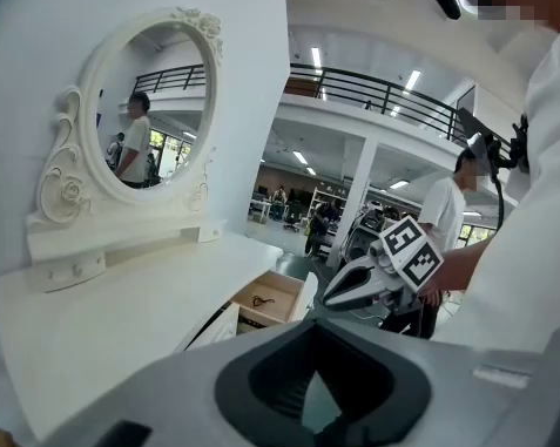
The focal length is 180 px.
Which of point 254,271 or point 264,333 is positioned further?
point 254,271

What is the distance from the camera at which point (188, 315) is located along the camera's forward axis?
0.356 m

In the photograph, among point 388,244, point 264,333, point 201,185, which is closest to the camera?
point 264,333

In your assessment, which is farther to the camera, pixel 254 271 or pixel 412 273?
pixel 254 271

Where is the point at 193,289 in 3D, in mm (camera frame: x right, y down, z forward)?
(-243, 176, 454)

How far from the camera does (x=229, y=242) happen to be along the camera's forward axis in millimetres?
886

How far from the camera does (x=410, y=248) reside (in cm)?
20.0

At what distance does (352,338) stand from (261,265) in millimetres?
687

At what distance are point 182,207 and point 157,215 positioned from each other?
129 millimetres

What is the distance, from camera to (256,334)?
3.31 inches

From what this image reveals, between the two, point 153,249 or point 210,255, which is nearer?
point 153,249

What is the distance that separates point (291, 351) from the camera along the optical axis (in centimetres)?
7.5

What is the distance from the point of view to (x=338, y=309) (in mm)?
257

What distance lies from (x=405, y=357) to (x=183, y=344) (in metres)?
0.384

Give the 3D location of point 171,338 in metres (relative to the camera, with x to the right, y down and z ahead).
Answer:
(-0.214, 0.213, 0.280)

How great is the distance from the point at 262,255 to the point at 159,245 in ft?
1.470

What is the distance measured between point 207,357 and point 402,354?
84 millimetres

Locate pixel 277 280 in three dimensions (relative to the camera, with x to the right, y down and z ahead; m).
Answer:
(-0.015, 0.270, 0.808)

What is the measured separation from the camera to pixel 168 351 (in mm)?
250

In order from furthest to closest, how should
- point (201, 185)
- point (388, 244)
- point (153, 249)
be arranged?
point (201, 185) → point (153, 249) → point (388, 244)

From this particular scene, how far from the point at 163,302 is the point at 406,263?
1.627 feet

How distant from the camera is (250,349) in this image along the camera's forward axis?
70 mm

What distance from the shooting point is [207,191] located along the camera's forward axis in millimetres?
882
